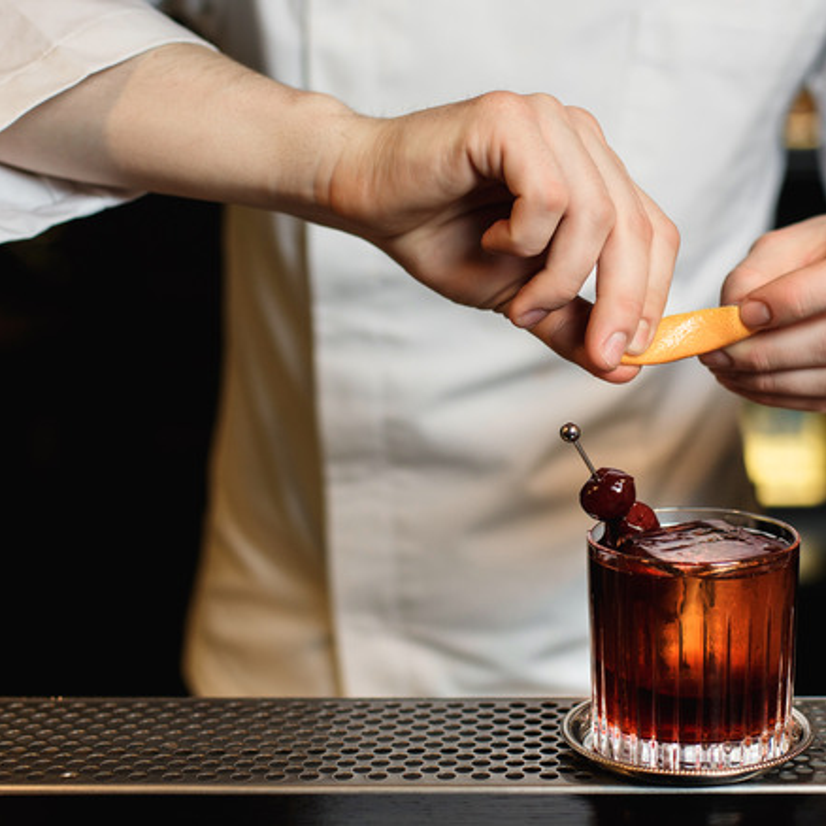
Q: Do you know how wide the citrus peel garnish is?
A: 1.8 centimeters.
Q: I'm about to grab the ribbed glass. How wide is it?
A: 8.2 centimeters.
